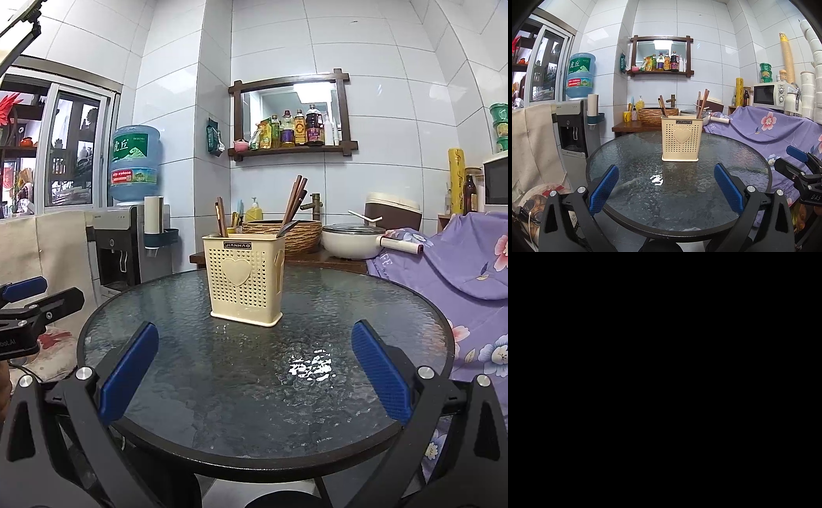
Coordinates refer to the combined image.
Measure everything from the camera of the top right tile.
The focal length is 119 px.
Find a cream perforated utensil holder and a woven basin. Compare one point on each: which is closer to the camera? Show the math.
Cream perforated utensil holder: pixel (680, 138), depth ≈ 39.5 cm
Woven basin: pixel (657, 115), depth ≈ 96.9 cm
Comparison: 39.5 < 96.9
Closer: cream perforated utensil holder
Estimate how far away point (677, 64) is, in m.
1.16
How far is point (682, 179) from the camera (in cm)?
31.0
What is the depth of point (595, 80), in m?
0.90
